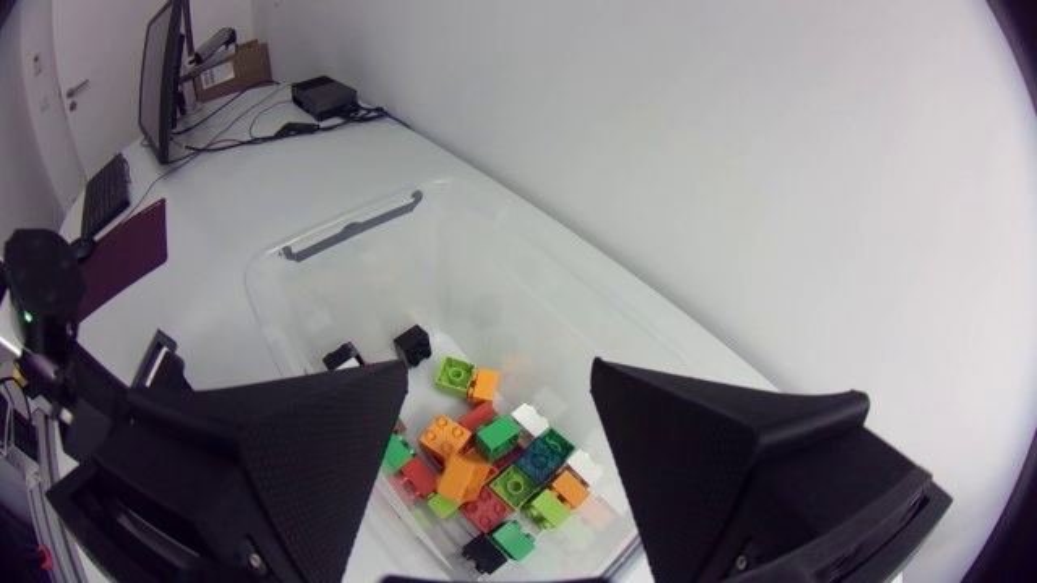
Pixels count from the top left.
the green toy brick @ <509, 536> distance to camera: 23 cm
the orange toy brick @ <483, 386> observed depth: 33 cm
